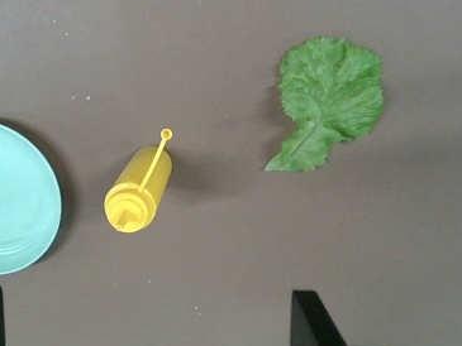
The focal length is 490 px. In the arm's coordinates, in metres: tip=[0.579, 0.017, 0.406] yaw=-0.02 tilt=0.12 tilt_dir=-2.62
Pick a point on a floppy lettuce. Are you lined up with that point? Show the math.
Floppy lettuce: at (328, 86)
Going straight down, the gripper lands at: (208, 112)
Error right in the picture ~ 0.132 m
Error up in the picture ~ 0.030 m
Picture right, in the arm's axes = (cos(yaw), sin(yaw)) = (cos(-0.02), sin(-0.02)) = (1.000, -0.020)
Picture up, in the arm's axes = (-sin(yaw), cos(yaw)) = (0.020, 1.000)
Move = error right * picture right + error up * picture up = 0.132 * (1.000, -0.020) + 0.030 * (0.020, 1.000) = (0.133, 0.027) m
Target = tip + move = (0.579, 0.017) + (0.133, 0.027) = (0.712, 0.044) m
Distance to move = sqrt(0.133**2 + 0.027**2) = 0.136 m
Lined up (within 0.02 m)? 0.136 >= 0.02, so no
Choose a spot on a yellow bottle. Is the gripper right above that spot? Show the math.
Yellow bottle: at (134, 197)
Going straight down, the gripper lands at: (208, 112)
Error right in the picture ~ -0.058 m
Error up in the picture ~ -0.053 m
Picture right, in the arm's axes = (cos(yaw), sin(yaw)) = (cos(-0.02), sin(-0.02)) = (1.000, -0.020)
Picture up, in the arm's axes = (-sin(yaw), cos(yaw)) = (0.020, 1.000)
Move = error right * picture right + error up * picture up = -0.058 * (1.000, -0.020) + (-0.053) * (0.020, 1.000) = (-0.059, -0.052) m
Target = tip + move = (0.579, 0.017) + (-0.059, -0.052) = (0.520, -0.035) m
Distance to move = sqrt((-0.059)**2 + (-0.052)**2) = 0.079 m
Lined up (within 0.02 m)? 0.079 >= 0.02, so no
